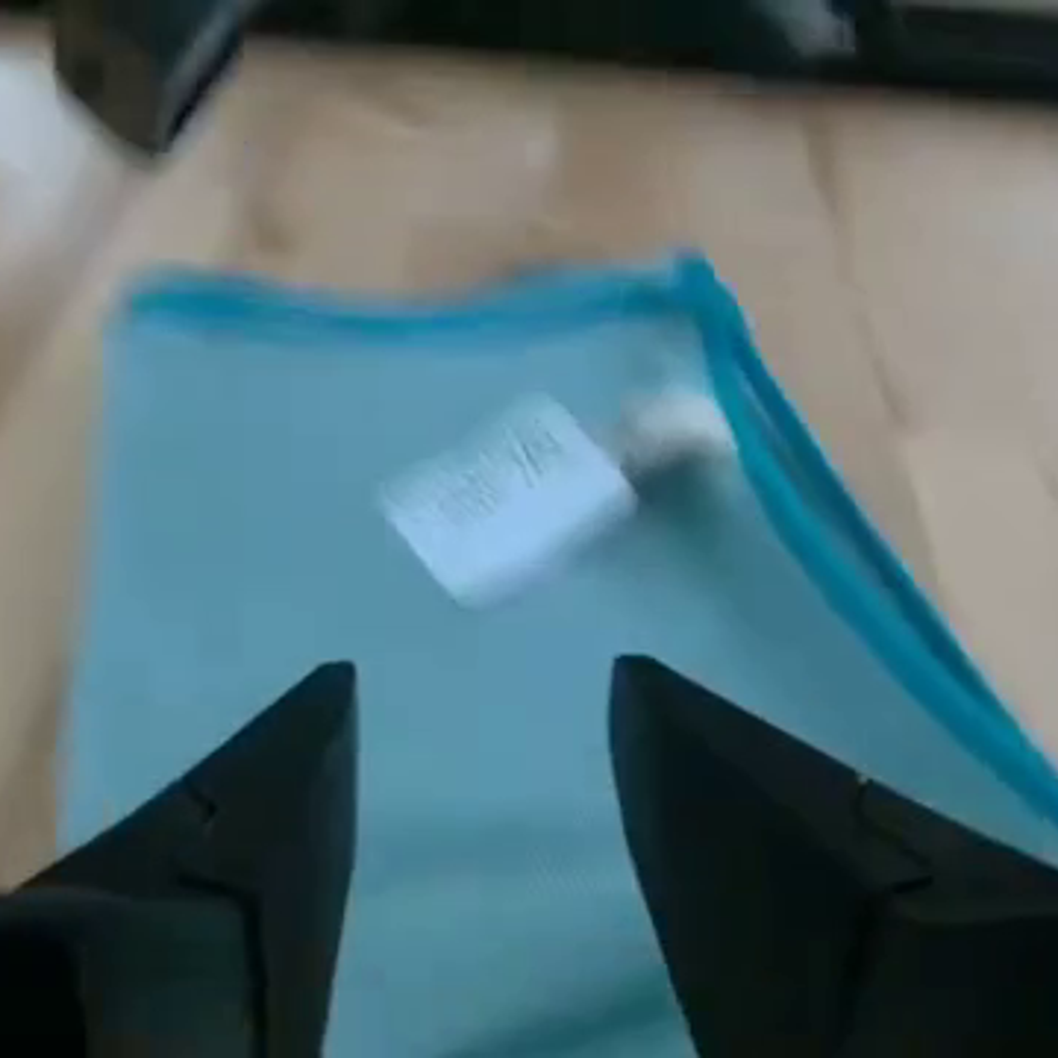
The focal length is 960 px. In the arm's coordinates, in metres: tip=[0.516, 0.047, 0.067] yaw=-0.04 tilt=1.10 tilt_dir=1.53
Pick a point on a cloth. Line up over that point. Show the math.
Cloth: pixel (445, 615)
Where the gripper would land: (445, 934)
Gap right in the picture ≈ 0.002 m
Gap up in the picture ≈ 0.067 m
Picture right, in the arm's axes = (cos(yaw), sin(yaw)) = (cos(-0.04), sin(-0.04)) = (0.999, -0.040)
Picture up, in the arm's axes = (-sin(yaw), cos(yaw)) = (0.040, 0.999)
Move = gap right × picture right + gap up × picture up = 0.002 × (0.999, -0.040) + 0.067 × (0.040, 0.999) = (0.005, 0.067) m
Goal = tip + move = (0.516, 0.047) + (0.005, 0.067) = (0.521, 0.114) m
Length of the move = √(0.005² + 0.067²) = 0.067 m
Already lined up (within 0.02 m)? 0.067 ≥ 0.02, so no
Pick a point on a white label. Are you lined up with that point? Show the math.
White label: pixel (506, 492)
Where the gripper would land: (445, 934)
Gap right in the picture ≈ 0.019 m
Gap up in the picture ≈ 0.105 m
Picture right, in the arm's axes = (cos(yaw), sin(yaw)) = (cos(-0.04), sin(-0.04)) = (0.999, -0.040)
Picture up, in the arm's axes = (-sin(yaw), cos(yaw)) = (0.040, 0.999)
Move = gap right × picture right + gap up × picture up = 0.019 × (0.999, -0.040) + 0.105 × (0.040, 0.999) = (0.023, 0.104) m
Goal = tip + move = (0.516, 0.047) + (0.023, 0.104) = (0.539, 0.151) m
Length of the move = √(0.023² + 0.104²) = 0.107 m
Lined up (within 0.02 m)? 0.107 ≥ 0.02, so no
